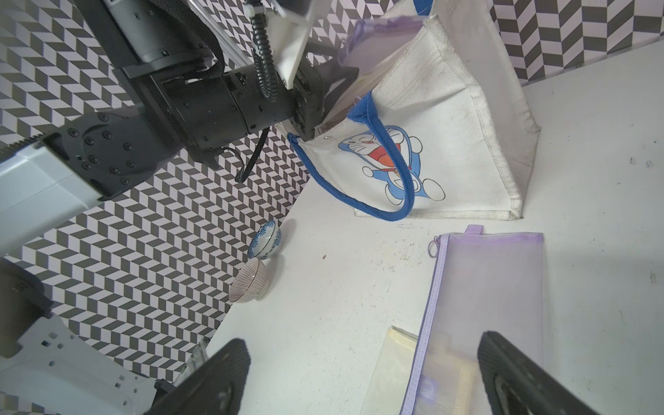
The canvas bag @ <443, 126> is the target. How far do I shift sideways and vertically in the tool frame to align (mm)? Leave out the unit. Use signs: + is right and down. (+94, -59)
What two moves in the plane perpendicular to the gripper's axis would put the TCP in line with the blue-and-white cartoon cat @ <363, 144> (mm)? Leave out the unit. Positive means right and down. (+13, -31)
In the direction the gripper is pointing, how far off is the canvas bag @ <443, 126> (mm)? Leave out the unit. 199
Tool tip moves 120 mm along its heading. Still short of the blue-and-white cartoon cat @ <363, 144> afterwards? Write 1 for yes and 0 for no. 1
